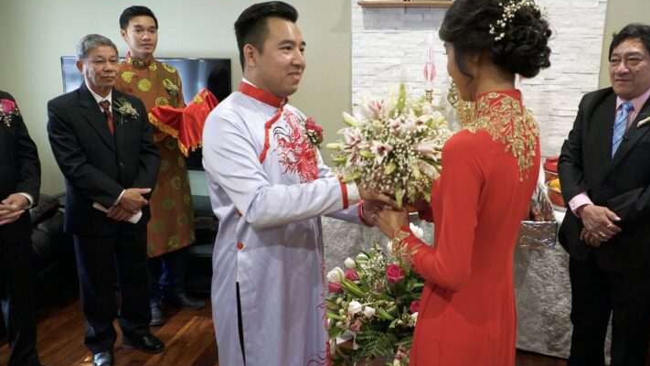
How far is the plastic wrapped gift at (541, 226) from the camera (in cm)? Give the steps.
Endpoints: (539, 187), (536, 248)
Actual span ≈ 34.5 cm
Span in pixels = √((539 - 536)² + (248 - 187)²) = 61 px
Focal length ≈ 520 px
Depth = focal length × actual span / span in pixels = 520 × 34.5 / 61 = 294.1 cm
